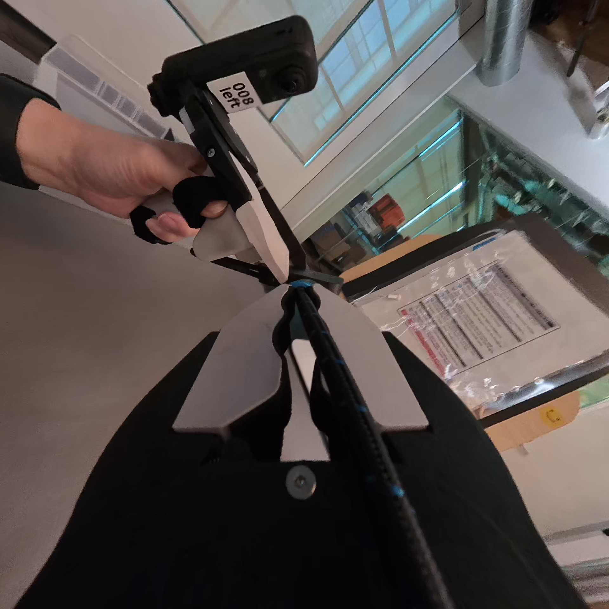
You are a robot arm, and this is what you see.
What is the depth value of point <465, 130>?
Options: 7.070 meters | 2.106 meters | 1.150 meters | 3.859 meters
3.859 meters
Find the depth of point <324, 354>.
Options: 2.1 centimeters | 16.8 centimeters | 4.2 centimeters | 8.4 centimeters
8.4 centimeters
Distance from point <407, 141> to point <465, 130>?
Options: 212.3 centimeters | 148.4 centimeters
148.4 centimeters
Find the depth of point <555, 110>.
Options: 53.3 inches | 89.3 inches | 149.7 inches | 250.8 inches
89.3 inches
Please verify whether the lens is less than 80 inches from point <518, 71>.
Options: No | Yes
No
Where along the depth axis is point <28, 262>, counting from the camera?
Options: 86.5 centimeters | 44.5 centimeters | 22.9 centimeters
22.9 centimeters
